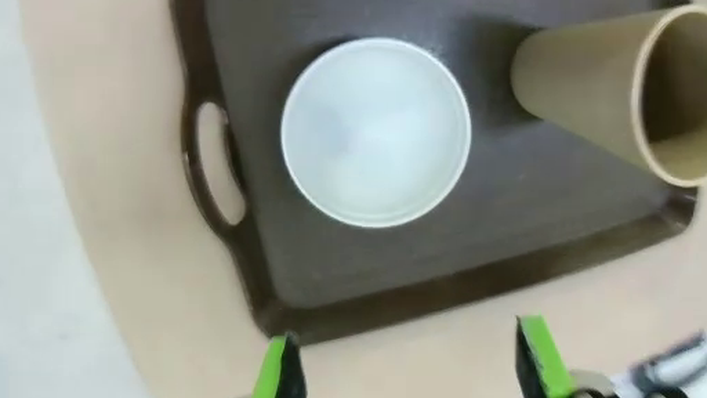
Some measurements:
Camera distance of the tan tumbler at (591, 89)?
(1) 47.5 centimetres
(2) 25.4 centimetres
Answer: 2
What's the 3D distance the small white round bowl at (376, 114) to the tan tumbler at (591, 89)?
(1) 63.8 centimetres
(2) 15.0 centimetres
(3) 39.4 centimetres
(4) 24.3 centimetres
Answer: 2
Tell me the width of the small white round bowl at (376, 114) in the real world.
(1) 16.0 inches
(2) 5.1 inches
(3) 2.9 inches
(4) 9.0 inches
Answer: 2
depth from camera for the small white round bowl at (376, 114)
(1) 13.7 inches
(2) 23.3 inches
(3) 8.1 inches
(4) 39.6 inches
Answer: 1
